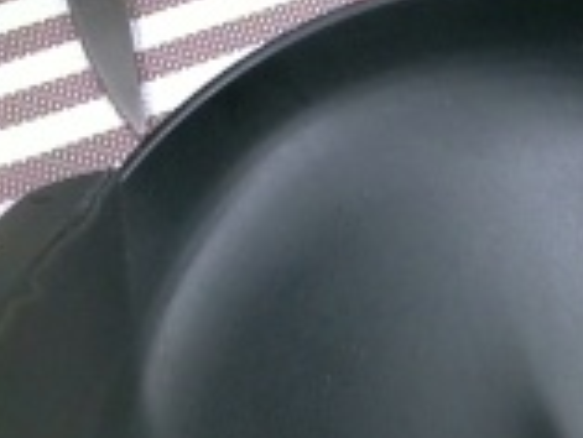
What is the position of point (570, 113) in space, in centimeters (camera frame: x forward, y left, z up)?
(18.0, -6.4, 2.4)

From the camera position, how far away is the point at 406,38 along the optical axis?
18.3 cm

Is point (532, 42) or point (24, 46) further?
point (24, 46)

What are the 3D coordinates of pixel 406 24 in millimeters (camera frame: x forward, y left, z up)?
(182, -27, 45)

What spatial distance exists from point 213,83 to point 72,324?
0.346ft

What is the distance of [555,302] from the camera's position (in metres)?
0.170

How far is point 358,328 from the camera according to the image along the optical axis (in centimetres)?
17.6

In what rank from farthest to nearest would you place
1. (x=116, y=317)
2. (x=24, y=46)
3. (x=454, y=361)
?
(x=24, y=46) > (x=454, y=361) > (x=116, y=317)

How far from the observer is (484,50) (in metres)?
0.182

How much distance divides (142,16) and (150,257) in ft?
0.301

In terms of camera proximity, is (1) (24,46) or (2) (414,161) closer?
(2) (414,161)

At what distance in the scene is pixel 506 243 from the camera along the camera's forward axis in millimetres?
177

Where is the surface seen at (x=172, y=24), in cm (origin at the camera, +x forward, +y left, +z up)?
(23.5, 3.4, 5.7)

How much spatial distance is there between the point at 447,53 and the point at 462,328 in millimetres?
63

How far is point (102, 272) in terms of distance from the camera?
92mm

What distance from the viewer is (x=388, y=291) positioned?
0.584ft

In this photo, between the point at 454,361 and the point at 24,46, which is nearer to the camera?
the point at 454,361

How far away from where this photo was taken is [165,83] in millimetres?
228

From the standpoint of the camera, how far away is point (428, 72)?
0.606 ft

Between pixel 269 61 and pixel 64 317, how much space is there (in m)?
0.111

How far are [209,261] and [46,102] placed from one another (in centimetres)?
8.4

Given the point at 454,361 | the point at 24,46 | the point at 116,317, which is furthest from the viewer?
the point at 24,46

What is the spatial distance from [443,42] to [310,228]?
0.053 metres
